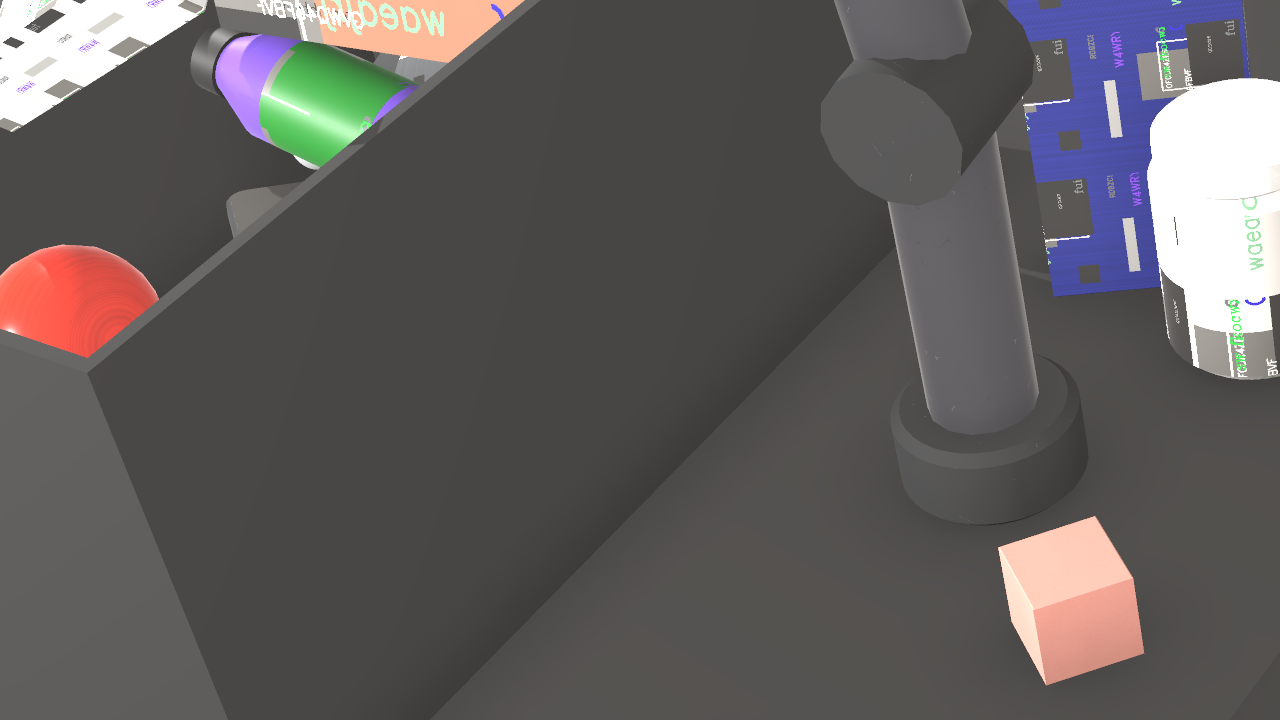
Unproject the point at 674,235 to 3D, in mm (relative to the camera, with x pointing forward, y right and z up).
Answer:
(1113, 13, 48)

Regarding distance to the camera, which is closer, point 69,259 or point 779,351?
point 69,259

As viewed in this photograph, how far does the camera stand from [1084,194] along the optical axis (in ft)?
3.786

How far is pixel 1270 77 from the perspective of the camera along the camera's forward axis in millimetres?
1283

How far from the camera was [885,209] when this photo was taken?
1227 mm

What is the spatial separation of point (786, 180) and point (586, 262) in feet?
0.411

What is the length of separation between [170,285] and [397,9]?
0.244 metres

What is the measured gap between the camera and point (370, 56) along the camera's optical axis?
138.8 cm

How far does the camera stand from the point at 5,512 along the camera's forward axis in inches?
38.84

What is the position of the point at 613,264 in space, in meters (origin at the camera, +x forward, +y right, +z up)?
(1.087, -0.010, 0.036)

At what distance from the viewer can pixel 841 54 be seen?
1174mm

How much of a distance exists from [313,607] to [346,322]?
0.330 ft

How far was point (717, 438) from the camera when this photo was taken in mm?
1160

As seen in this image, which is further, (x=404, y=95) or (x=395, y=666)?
(x=404, y=95)

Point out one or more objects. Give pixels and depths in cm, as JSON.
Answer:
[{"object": "block", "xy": [1071, 600], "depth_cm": 98.9}]

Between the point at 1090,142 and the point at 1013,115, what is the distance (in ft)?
0.544

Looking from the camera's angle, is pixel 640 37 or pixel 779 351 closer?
pixel 640 37

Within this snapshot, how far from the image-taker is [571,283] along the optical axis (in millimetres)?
1069
